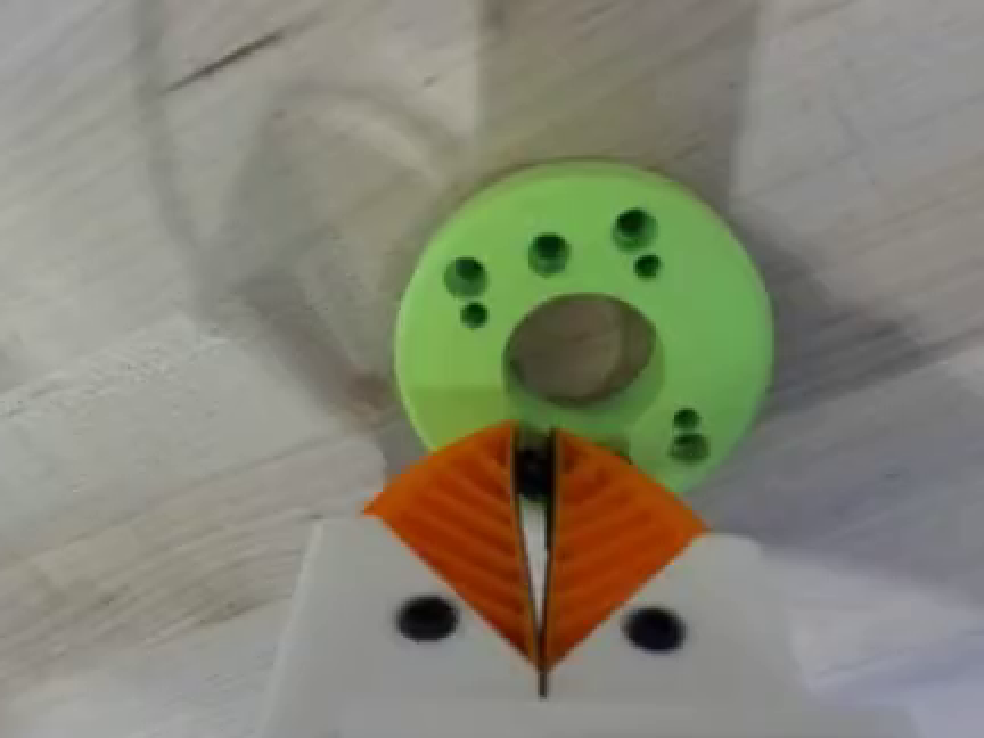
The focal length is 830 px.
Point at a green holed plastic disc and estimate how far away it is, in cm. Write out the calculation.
Position in the image: (584, 228)
Edges: (409, 286), (771, 349)
Span in the image = sqrt((771 - 409)**2 + (349 - 286)**2) = 367 px
Real span ~ 8.2 cm
Distance = focal length * real span / span in the image = 830 * 8.2 / 367 = 18.5 cm
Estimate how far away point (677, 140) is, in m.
0.188
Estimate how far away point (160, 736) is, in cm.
28.4
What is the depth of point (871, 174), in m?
0.190
